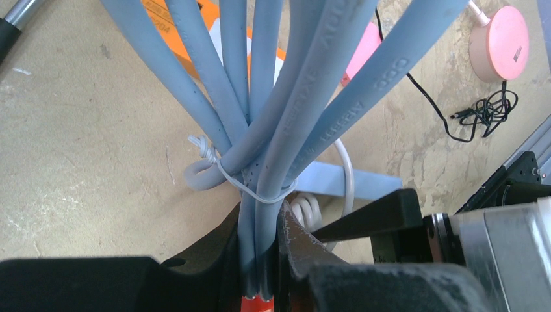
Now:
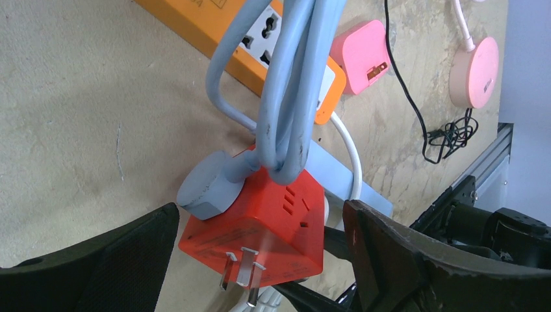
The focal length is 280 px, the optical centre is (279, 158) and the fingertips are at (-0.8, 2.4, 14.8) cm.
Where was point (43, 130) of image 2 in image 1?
[120, 152]
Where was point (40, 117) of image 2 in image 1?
[117, 144]
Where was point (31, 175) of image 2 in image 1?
[115, 184]
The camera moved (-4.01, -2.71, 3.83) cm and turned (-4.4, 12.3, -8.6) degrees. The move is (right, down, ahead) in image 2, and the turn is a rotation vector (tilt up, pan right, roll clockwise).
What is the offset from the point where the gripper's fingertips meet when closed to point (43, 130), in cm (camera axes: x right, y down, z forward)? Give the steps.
Same point in image 1: (120, 152)
Lens distortion: small
Corrected for the turn = (120, 152) rotated by (4.4, -12.3, 8.6) degrees = (31, 95)
Parallax in y = 95 - 130 = -35 px
Pixels from centre = 95 - 158 = -63 px
Depth = (focal length × move down - pixels from centre × move ahead) / parallax = (280 × (-2.71) - (-63) × 3.83) / (-35) = (-758.8 - (-241.29)) / (-35) = -517.51 / (-35) = 14.8 cm
Right of the camera ≈ -12.7 cm
Down from the camera ≈ -1.5 cm
From the fingertips = (right, down, depth) - fingertips = (-12.7, -1.5, 14.8) - (-0.8, 2.4, 14.8) = (-11.9, -3.9, 0.0) cm
If I closed now, would that point be between the fingertips? no
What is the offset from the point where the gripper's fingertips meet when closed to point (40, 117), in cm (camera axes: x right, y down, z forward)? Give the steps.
Same point in image 1: (117, 144)
Lens distortion: small
Corrected for the turn = (117, 144) rotated by (4.4, -12.3, 8.6) degrees = (28, 84)
Parallax in y = 84 - 117 = -33 px
Pixels from centre = 84 - 158 = -74 px
Depth = (focal length × move down - pixels from centre × move ahead) / parallax = (280 × (-2.71) - (-74) × 3.83) / (-33) = (-758.8 - (-283.42)) / (-33) = -475.38 / (-33) = 14.4 cm
Right of the camera ≈ -12.5 cm
Down from the camera ≈ -2.1 cm
From the fingertips = (right, down, depth) - fingertips = (-12.5, -2.1, 14.4) - (-0.8, 2.4, 14.8) = (-11.7, -4.5, -0.4) cm
If I closed now, would that point be between the fingertips? no
